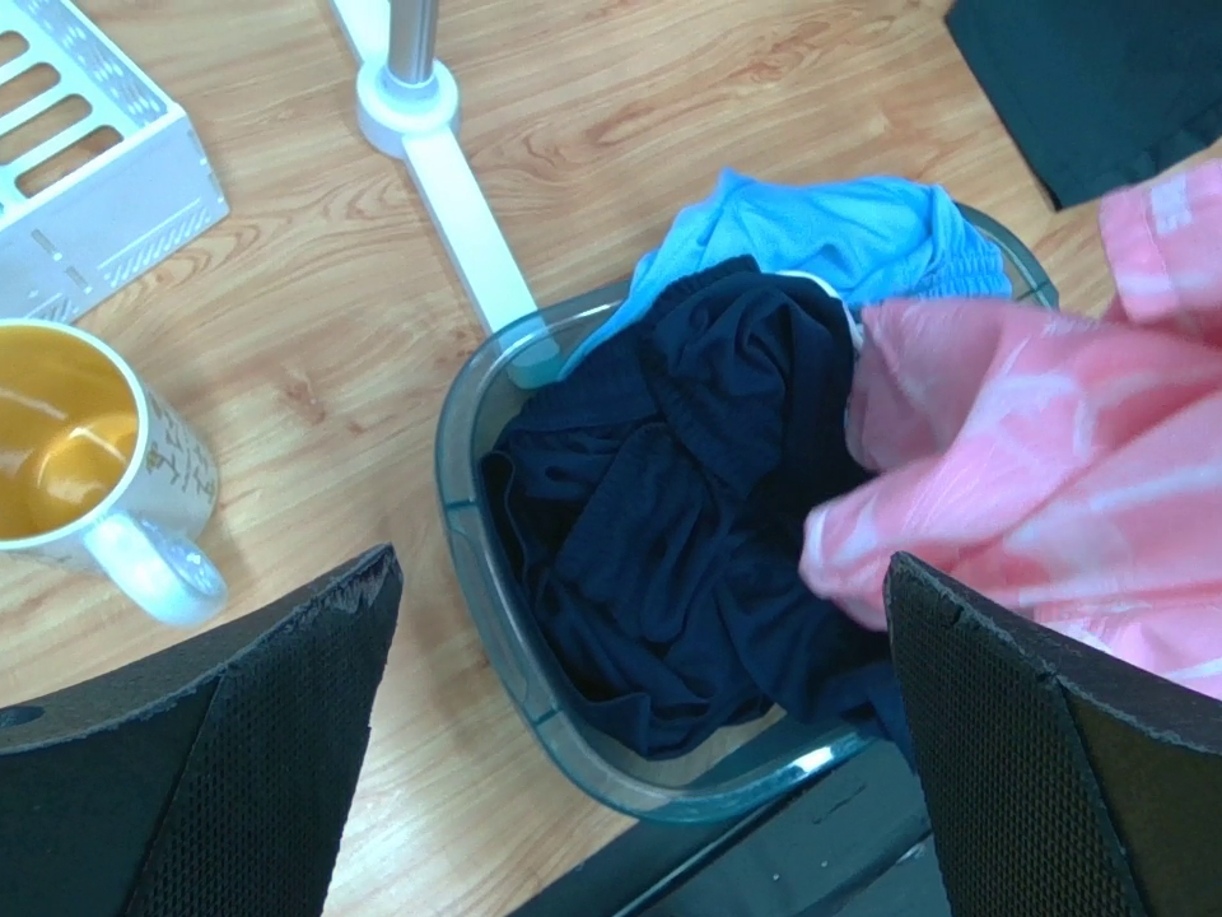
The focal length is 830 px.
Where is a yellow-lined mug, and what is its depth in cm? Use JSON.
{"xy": [41, 462], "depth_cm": 38.4}
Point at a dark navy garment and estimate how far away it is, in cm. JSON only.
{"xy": [663, 462], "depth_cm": 40.1}
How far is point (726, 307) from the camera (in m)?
0.366
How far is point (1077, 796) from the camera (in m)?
0.082
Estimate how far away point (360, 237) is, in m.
0.471
